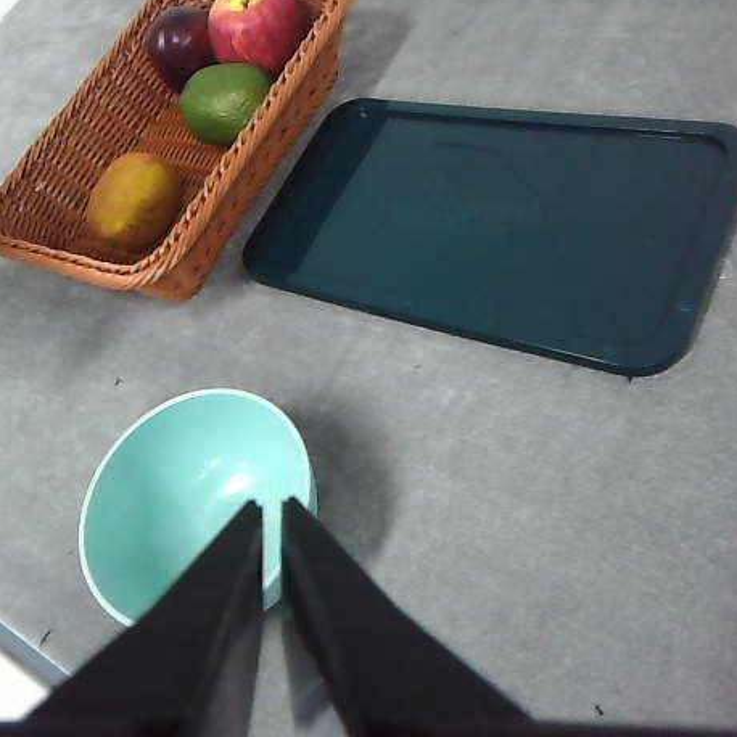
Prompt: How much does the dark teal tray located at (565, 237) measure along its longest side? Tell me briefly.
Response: Approximately 267 mm.

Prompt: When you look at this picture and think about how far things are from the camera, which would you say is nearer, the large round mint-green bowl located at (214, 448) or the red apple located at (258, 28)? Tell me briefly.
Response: The closer one is the large round mint-green bowl.

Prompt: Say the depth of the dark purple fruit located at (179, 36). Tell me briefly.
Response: It's roughly 544 mm from the lens.

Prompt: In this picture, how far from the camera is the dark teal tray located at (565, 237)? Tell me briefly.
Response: The dark teal tray located at (565, 237) sits about 401 mm away.

